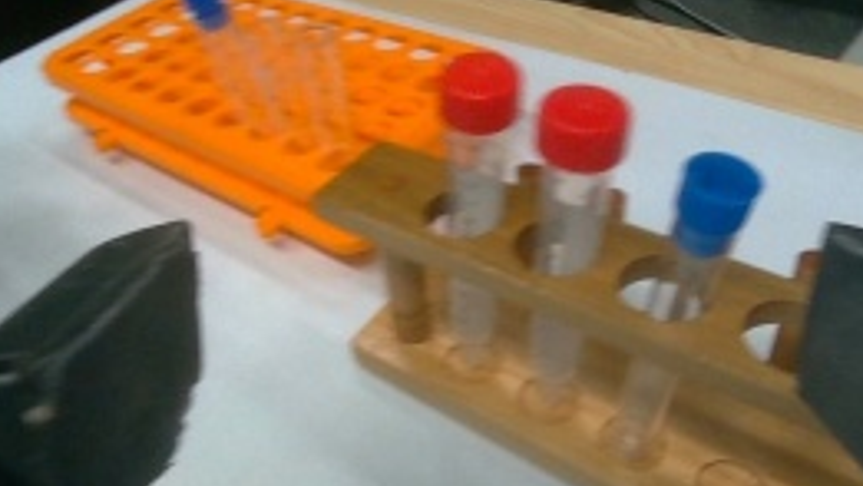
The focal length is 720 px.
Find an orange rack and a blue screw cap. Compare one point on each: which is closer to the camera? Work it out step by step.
Orange rack: pixel (147, 87), depth ~ 37.5 cm
Blue screw cap: pixel (722, 190), depth ~ 14.7 cm
Depths: 14.7 < 37.5
Closer to the camera: blue screw cap
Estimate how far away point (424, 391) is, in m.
0.255
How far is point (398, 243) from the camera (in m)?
0.205
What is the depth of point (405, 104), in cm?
33.0
